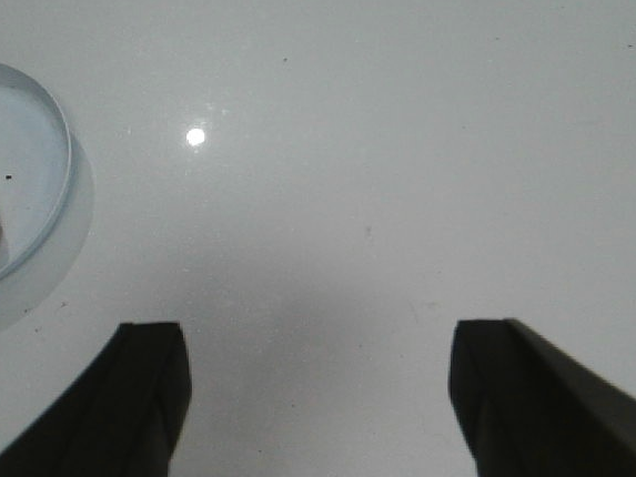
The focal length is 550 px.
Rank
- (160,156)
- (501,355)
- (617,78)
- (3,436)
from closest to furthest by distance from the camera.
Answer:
(501,355)
(3,436)
(160,156)
(617,78)

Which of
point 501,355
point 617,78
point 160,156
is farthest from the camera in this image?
point 617,78

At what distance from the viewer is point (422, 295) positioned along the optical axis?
351mm

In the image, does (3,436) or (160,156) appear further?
(160,156)

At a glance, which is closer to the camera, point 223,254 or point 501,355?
point 501,355

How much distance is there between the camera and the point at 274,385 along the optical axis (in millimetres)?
332

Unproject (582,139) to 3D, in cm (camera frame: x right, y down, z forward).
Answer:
(18.6, -7.0, 39.0)

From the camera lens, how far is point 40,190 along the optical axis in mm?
373

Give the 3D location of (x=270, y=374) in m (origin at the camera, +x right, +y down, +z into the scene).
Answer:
(-0.029, 0.082, 0.334)

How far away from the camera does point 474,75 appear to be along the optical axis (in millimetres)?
408

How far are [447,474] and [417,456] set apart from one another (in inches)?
0.72

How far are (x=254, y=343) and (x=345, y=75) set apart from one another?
207 mm

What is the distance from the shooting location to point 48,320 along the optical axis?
34.4 centimetres

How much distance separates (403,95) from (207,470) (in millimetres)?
281

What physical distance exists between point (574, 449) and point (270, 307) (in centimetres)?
27.6

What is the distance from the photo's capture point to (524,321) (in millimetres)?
347

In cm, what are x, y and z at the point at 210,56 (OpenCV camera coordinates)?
(-8.2, -14.0, 41.3)

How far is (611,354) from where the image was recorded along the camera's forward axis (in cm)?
34.0

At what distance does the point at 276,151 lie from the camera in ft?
1.26

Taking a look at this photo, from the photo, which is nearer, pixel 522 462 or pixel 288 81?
pixel 522 462

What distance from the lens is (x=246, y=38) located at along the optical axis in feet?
1.37

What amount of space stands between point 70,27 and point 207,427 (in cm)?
32.0

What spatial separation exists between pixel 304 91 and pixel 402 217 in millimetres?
121
